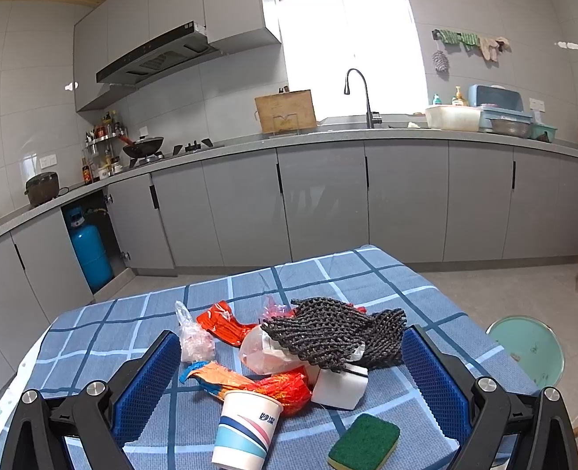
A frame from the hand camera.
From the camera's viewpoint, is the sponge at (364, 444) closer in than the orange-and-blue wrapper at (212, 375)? yes
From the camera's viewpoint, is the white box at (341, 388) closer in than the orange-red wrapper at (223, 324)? yes
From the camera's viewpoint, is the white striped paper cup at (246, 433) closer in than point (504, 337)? yes
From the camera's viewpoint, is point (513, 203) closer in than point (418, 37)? yes
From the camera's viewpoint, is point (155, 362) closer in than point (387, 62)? yes
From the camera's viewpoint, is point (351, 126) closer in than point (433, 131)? no
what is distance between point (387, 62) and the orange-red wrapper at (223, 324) 185.2 cm
